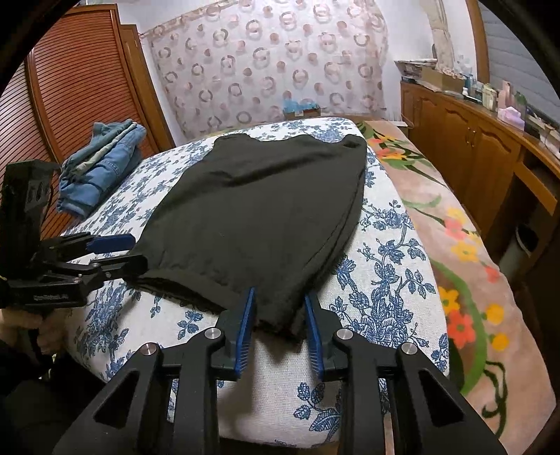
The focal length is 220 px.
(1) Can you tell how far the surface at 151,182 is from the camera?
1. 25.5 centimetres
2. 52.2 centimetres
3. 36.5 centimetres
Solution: 3.
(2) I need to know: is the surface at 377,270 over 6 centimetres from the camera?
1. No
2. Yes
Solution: 2.
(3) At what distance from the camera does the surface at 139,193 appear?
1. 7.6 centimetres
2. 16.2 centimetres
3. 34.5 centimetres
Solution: 3.
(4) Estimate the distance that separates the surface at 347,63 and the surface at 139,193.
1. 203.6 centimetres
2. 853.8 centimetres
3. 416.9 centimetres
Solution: 1.
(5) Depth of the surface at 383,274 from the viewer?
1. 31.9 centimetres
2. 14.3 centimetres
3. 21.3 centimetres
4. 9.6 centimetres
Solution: 2.
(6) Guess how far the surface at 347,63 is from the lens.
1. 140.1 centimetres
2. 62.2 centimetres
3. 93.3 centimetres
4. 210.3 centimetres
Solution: 1.
